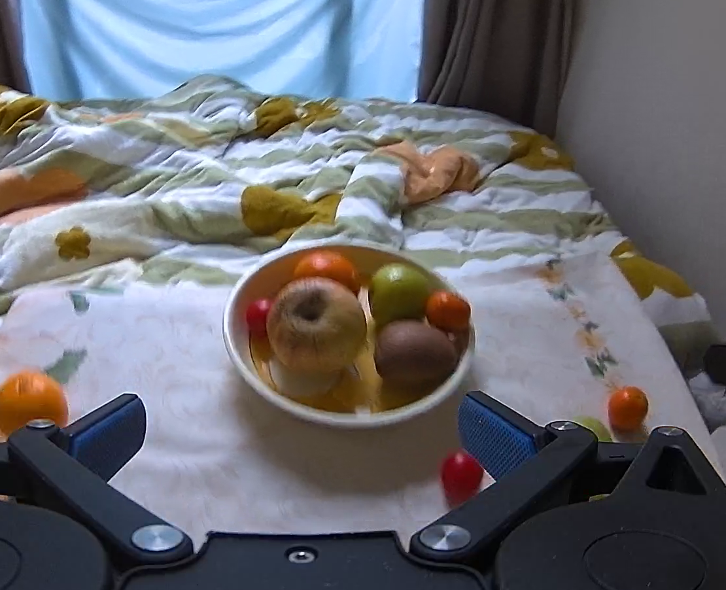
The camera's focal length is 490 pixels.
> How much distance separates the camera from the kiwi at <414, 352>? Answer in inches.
13.5 in.
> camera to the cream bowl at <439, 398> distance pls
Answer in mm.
324 mm.
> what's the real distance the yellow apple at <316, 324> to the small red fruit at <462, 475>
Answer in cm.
14.0 cm.
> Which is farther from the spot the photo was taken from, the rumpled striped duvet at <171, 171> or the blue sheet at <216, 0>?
The blue sheet.
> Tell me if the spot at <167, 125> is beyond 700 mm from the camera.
Yes.
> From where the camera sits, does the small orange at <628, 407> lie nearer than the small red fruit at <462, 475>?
No.
